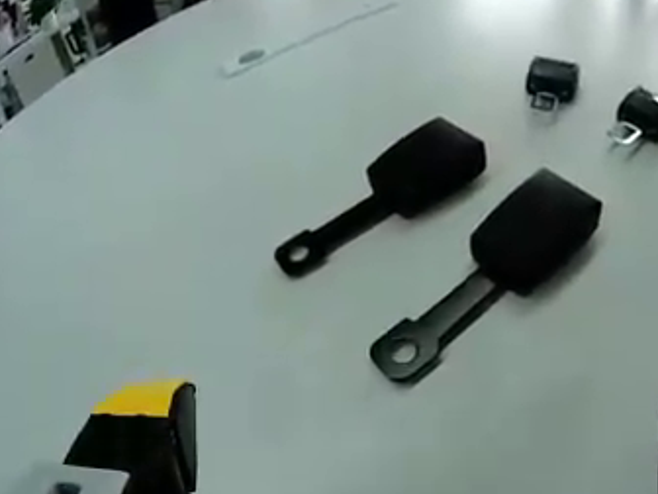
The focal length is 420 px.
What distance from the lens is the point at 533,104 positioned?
12.20 inches

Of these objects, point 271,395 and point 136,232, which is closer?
point 271,395

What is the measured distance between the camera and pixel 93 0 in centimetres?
179.7

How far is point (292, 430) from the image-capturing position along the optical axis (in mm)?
190

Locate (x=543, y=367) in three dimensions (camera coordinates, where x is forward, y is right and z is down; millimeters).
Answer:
(181, 103, 63)

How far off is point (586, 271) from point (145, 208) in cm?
32.7

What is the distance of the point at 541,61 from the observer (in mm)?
317

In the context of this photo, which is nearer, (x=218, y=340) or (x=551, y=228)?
(x=551, y=228)

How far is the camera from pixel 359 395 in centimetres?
19.6

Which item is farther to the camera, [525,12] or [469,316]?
[525,12]

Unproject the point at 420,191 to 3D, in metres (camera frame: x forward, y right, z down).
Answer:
(0.260, 0.058, -0.036)

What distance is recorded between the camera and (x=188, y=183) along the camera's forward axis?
0.333 m

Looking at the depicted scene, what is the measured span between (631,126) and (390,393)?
0.924ft

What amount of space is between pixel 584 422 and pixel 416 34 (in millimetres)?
450

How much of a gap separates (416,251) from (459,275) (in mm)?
31

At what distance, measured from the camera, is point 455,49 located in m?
0.403

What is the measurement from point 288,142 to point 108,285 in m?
0.188

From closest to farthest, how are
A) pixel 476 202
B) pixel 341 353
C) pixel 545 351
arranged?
pixel 545 351 → pixel 341 353 → pixel 476 202

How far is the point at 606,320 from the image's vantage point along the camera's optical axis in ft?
0.605

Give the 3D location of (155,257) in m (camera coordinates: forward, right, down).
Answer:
(0.284, -0.127, 0.011)

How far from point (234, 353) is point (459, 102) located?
272 mm

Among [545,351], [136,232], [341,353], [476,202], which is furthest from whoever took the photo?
[136,232]

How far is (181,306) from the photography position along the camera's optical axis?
0.823ft
